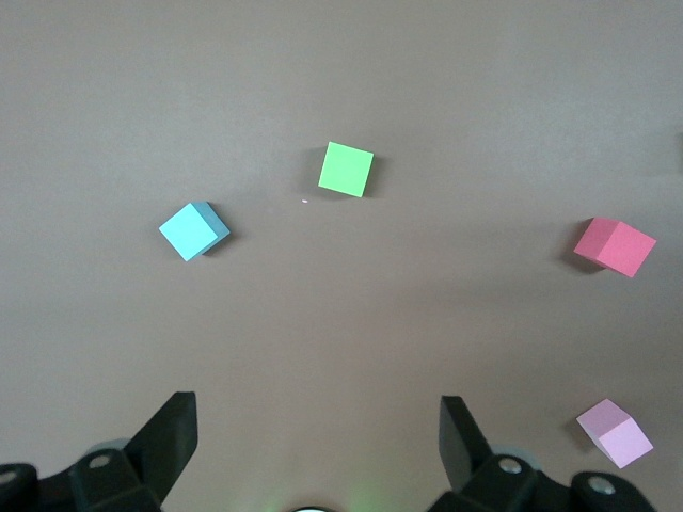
Input: How wide is the sky-blue block seen at [193, 230] where the fingers would close on it?
A: 79 millimeters B: 22 millimeters C: 41 millimeters
Output: A: 79 millimeters
Input: How far is the green block seen at [346, 169] from where the picture was taken?
A: 976 millimeters B: 551 millimeters
Output: B: 551 millimeters
Input: Find the distance between the red block seen at [614, 245] and the camera.
A: 564 millimeters B: 1114 millimeters C: 286 millimeters
Output: A: 564 millimeters
